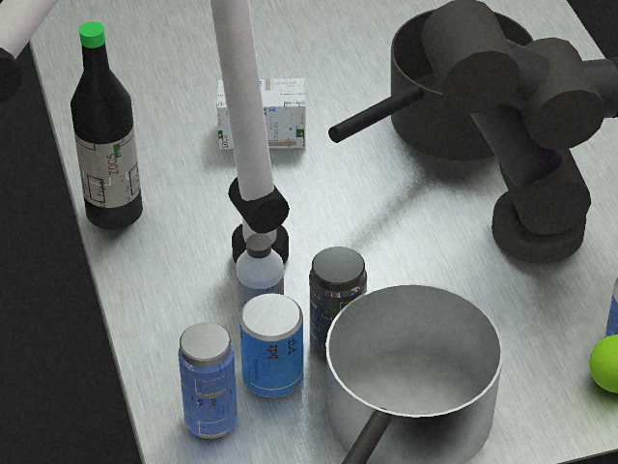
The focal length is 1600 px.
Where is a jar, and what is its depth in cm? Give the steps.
Pixel: (208, 380)
Edges: (181, 381), (235, 378)
Apparent size = sqrt((235 - 181)^2 + (381 - 378)^2) = 54 px
True size: about 6.1 cm
Depth = focal length * true size / apparent size = 1600 * 6.1 / 54 = 180.7 cm
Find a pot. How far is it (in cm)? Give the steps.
Pixel: (412, 374)
Edges: (327, 373), (499, 373)
Apparent size = 499 - 327 = 172 px
True size: about 20.5 cm
Depth = focal length * true size / apparent size = 1600 * 20.5 / 172 = 190.7 cm
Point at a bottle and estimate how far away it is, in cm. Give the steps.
Pixel: (105, 137)
Edges: (73, 129), (133, 121)
Apparent size = sqrt((133 - 73)^2 + (129 - 121)^2) = 61 px
True size: about 7.5 cm
Depth = focal length * true size / apparent size = 1600 * 7.5 / 61 = 196.7 cm
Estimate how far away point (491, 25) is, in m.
1.84
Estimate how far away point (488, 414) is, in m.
1.81
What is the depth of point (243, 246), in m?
2.04
